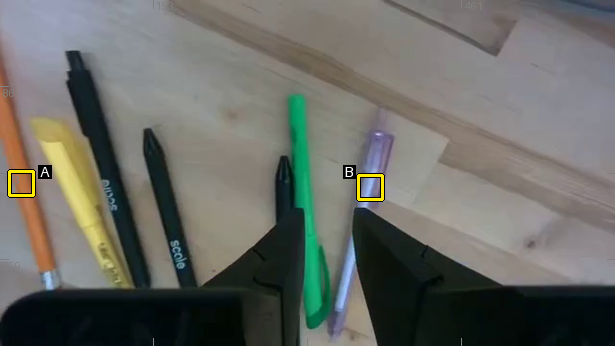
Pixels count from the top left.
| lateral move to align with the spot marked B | Right by 0.025 meters. |
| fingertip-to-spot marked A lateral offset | Left by 0.169 meters. |
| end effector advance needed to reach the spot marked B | 0.061 meters. |
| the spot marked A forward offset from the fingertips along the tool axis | 0.065 meters. |
